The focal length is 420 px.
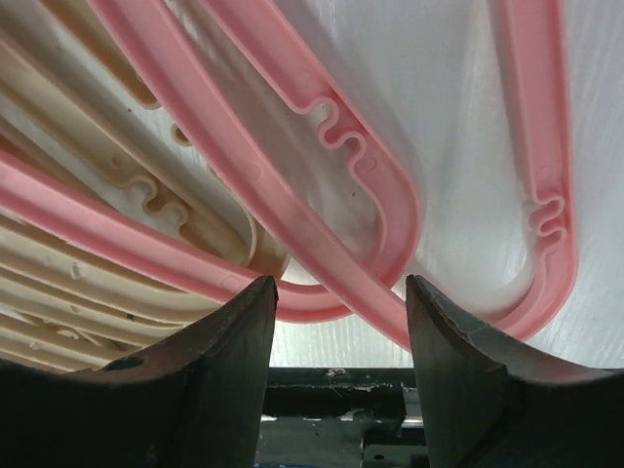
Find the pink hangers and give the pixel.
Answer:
(254, 156)

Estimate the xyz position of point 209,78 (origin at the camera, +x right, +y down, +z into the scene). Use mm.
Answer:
(-31, -47, 129)

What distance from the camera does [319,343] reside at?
215mm

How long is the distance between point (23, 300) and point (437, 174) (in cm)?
18.6

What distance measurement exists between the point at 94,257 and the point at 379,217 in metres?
0.115

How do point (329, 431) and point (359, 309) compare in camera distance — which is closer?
point (359, 309)

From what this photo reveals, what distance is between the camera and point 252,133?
13.5 centimetres

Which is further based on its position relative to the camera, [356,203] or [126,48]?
[356,203]

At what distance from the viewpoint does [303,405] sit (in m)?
0.247

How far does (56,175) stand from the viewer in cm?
15.8

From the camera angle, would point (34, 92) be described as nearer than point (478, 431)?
No

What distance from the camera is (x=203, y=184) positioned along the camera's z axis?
164 millimetres

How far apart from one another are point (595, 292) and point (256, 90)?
166 mm

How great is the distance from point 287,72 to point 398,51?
0.116 feet

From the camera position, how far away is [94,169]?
0.159 meters

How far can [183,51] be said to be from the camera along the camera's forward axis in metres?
0.126

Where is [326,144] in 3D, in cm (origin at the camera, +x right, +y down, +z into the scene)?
(0.5, -3.0, 14.4)

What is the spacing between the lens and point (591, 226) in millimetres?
158
